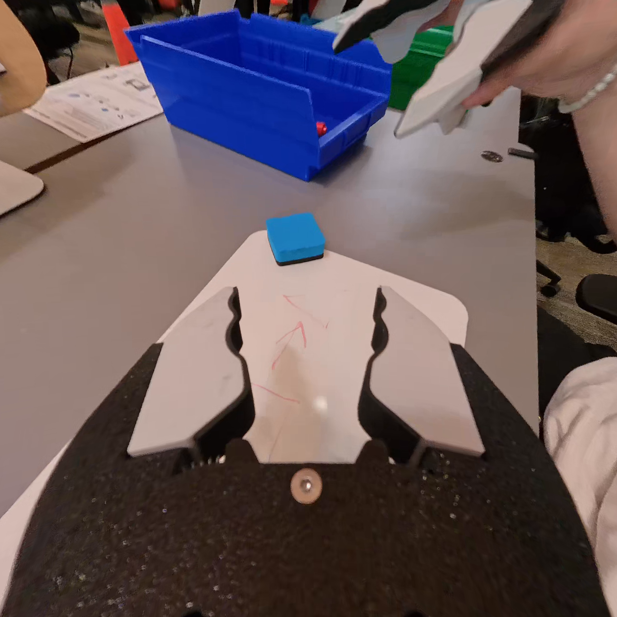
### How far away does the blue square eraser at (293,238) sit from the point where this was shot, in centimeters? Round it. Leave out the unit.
25

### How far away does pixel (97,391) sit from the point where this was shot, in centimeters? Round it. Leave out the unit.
19

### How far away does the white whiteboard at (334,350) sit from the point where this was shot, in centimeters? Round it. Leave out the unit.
21

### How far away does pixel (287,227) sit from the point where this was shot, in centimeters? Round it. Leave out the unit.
26

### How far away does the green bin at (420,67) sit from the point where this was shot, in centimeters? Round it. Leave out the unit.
53

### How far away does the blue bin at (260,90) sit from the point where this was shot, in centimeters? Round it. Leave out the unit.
28

